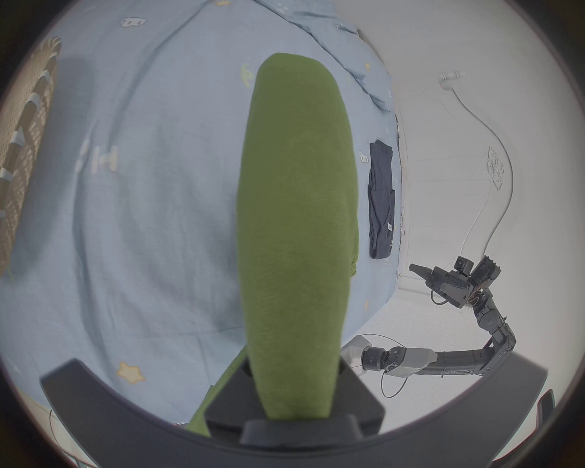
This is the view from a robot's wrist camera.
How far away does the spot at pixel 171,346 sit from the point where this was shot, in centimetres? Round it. about 14 cm
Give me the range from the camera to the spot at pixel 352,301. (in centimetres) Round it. about 42 cm
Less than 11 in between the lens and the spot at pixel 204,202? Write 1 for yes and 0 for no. 1
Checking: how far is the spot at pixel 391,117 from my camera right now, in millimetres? about 681 mm
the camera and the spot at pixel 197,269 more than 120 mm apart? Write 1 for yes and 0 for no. 1
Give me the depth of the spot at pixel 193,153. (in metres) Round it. about 0.15 m
